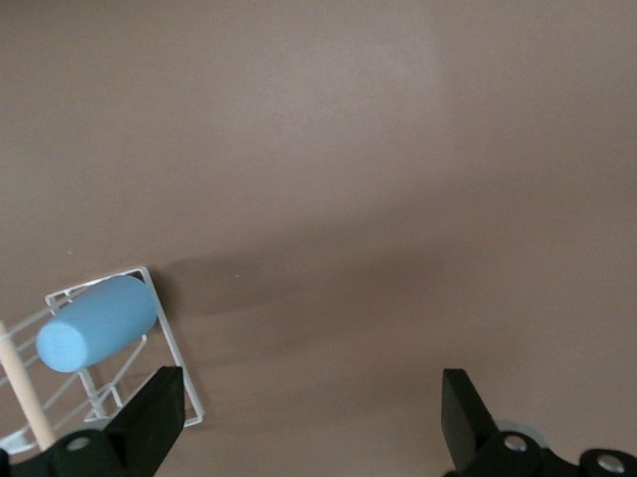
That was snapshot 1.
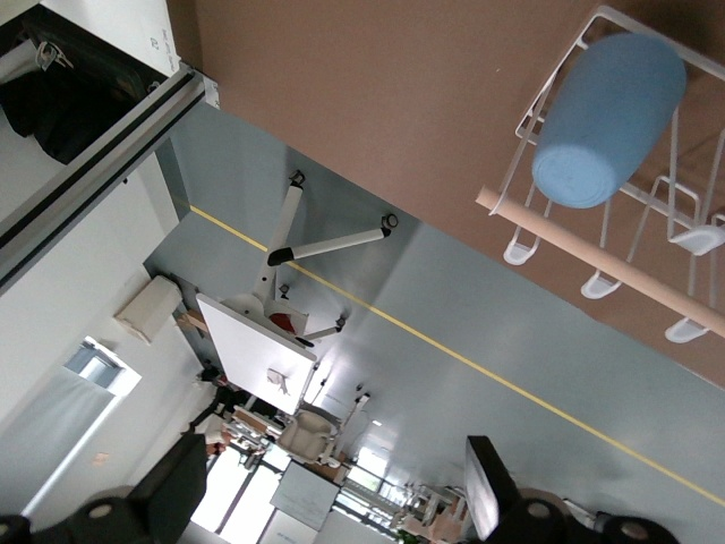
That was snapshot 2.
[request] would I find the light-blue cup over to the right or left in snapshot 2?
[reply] right
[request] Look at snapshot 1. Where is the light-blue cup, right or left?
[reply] left
